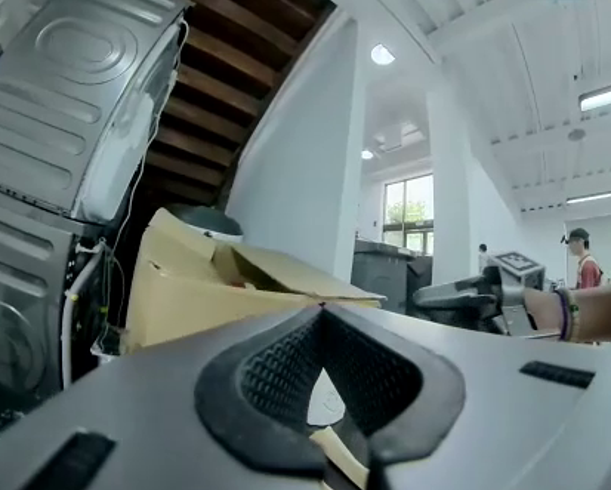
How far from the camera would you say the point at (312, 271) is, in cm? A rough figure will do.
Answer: About 75 cm.
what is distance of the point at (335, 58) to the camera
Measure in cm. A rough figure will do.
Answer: 111 cm, roughly.
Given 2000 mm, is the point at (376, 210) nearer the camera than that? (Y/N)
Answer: N
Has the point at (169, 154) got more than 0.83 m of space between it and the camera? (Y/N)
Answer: Y
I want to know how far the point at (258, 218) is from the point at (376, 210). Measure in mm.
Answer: 3049 mm or so.
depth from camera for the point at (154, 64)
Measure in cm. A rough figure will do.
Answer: About 51 cm.
